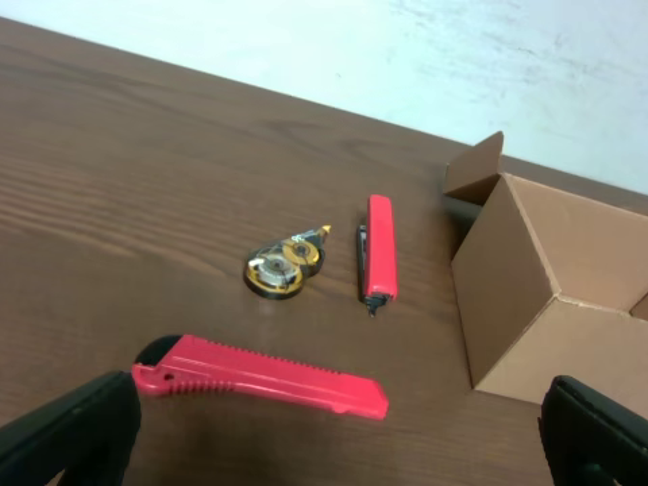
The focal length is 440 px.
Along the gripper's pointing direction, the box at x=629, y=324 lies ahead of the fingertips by 5.1 inches.
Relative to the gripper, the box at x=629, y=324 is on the right.
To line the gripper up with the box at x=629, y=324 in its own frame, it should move 6.5 inches right and 3.0 inches down.
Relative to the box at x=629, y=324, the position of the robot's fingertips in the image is lower.
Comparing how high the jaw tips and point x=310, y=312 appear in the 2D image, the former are lower.
